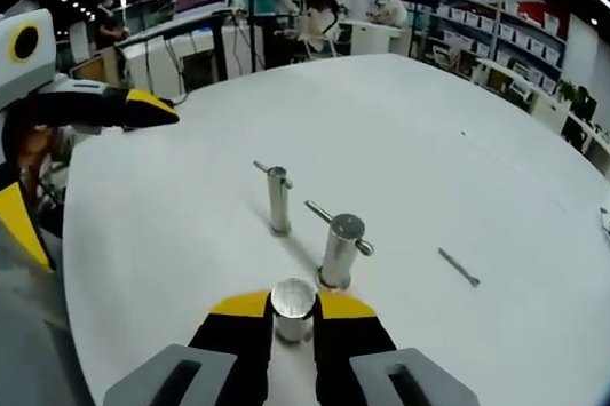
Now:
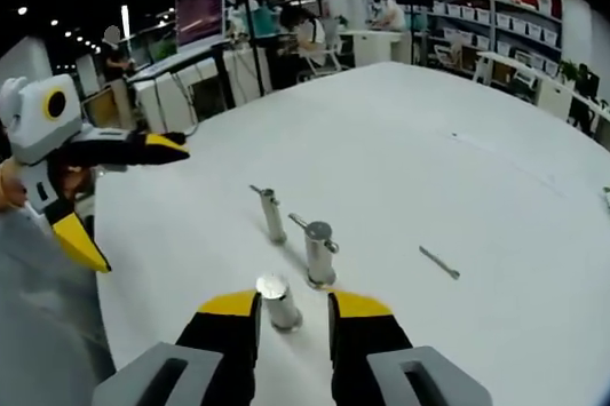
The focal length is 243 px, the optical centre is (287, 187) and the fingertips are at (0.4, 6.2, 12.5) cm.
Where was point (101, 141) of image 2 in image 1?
[74, 93]
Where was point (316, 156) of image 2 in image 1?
[323, 136]
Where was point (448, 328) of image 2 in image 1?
[466, 341]
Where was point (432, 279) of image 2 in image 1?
[451, 286]
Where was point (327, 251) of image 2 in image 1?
[357, 251]
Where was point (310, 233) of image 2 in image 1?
[338, 229]
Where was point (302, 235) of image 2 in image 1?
[326, 229]
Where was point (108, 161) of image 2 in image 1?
[80, 121]
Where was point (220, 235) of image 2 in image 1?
[211, 217]
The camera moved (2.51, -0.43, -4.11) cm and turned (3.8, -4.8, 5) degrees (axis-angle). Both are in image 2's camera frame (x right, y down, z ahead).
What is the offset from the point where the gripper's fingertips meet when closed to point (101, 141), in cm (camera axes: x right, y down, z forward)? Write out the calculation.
Match in image 1: (74, 93)
Lens distortion: too large to triangulate
Estimated depth ~ 18.1 cm
Right of the camera ~ -18.0 cm
Down from the camera ~ -4.4 cm
Offset = (right, down, depth) - fingertips = (-18.0, -4.4, 18.1) - (0.4, 6.2, 12.5) = (-18.4, -10.6, 5.6) cm
Between the fingers? no
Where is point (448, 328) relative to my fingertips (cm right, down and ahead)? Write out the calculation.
Match in image 1: (466, 341)
Lens distortion: too large to triangulate
Estimated depth ~ 13.9 cm
Right of the camera ~ 13.0 cm
Down from the camera ~ 11.5 cm
Offset = (right, down, depth) - fingertips = (13.0, 11.5, 13.9) - (0.4, 6.2, 12.5) = (12.6, 5.3, 1.4) cm
Between the fingers? no
